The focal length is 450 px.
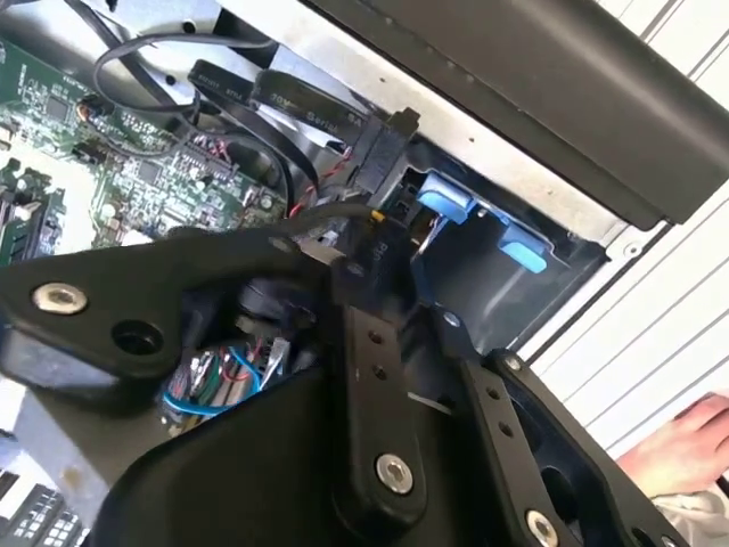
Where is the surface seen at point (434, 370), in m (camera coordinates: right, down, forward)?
(0.017, 0.024, 0.109)

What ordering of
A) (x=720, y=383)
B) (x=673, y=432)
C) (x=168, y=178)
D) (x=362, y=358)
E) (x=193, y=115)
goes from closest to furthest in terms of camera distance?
(x=362, y=358) < (x=193, y=115) < (x=168, y=178) < (x=720, y=383) < (x=673, y=432)

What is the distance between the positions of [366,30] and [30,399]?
0.338 ft

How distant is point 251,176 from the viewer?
0.29m

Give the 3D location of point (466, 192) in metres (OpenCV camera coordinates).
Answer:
(0.033, -0.026, 0.145)

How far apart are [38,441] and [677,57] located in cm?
32.7

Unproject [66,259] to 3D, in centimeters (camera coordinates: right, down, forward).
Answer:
(-5.0, -0.2, 7.5)

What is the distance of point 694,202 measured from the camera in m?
0.13

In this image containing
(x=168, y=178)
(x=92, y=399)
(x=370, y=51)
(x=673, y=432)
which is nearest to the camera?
(x=92, y=399)

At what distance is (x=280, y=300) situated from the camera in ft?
0.35

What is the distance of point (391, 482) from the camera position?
0.210 ft

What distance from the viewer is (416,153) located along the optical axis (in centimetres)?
14.2

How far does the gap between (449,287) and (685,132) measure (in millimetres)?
128

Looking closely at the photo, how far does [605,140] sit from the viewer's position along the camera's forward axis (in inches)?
4.77

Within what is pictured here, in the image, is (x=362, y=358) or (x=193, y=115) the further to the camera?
(x=193, y=115)

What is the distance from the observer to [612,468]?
0.09 m

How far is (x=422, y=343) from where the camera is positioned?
12.0 cm

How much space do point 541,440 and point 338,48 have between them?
10.6 cm

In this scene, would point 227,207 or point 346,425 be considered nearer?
point 346,425

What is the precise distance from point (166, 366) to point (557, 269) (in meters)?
0.14

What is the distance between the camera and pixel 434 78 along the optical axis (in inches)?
4.56

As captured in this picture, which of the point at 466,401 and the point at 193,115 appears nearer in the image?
the point at 466,401
